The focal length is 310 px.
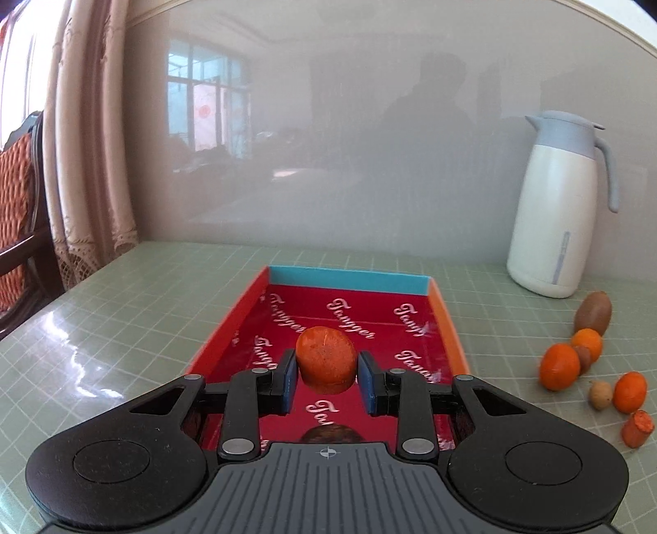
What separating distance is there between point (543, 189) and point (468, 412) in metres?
0.389

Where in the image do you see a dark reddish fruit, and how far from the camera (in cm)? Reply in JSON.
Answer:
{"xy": [583, 358], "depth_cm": 20.6}

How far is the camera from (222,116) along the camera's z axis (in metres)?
0.467

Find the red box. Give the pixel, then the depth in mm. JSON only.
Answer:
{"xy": [446, 318], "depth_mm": 226}

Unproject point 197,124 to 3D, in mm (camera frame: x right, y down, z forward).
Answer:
(-243, -296, 479)

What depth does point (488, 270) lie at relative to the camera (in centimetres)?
43.8

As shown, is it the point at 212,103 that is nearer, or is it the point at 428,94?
the point at 428,94

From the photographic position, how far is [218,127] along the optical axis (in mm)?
476

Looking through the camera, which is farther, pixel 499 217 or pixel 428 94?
pixel 499 217

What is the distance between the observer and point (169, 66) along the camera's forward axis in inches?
17.10

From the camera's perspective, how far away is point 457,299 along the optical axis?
1.189ft

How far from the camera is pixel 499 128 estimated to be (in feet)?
1.272

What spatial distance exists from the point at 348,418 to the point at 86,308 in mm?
361

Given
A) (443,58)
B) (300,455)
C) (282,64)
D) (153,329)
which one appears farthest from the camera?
(282,64)

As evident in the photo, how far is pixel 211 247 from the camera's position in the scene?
1.675ft

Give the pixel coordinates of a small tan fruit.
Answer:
(600, 394)

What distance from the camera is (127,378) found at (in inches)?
8.73

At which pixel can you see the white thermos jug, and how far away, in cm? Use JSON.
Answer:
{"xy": [554, 214], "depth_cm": 31.8}

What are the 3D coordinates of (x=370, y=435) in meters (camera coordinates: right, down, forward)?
(0.029, 0.104, 0.190)

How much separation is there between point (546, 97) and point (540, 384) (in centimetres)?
44.7

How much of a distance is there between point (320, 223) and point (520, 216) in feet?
1.066
